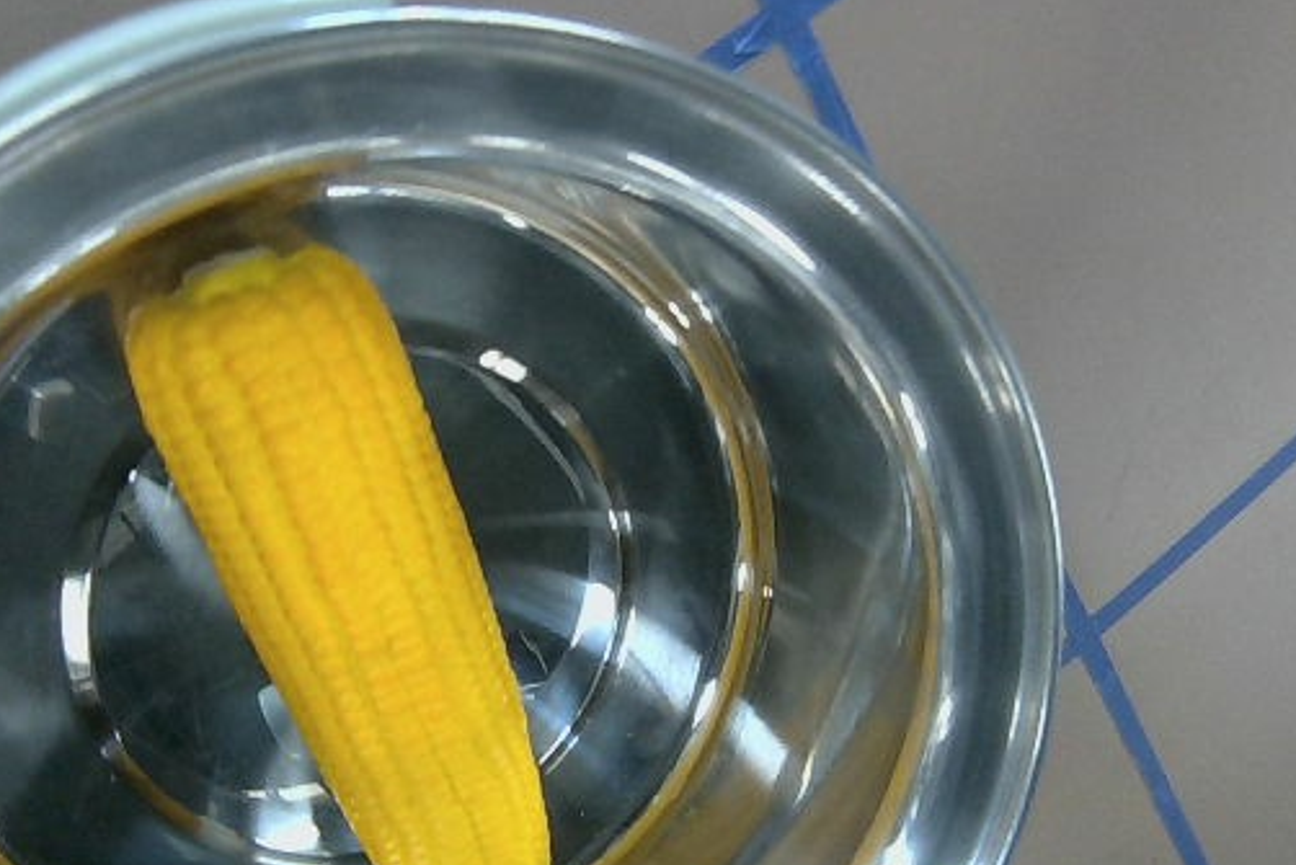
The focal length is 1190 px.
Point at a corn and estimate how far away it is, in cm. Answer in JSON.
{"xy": [269, 370], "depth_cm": 20.6}
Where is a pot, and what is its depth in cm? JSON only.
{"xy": [729, 409], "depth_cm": 28.6}
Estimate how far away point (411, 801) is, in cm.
24.1
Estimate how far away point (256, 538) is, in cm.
21.5
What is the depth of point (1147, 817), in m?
0.463
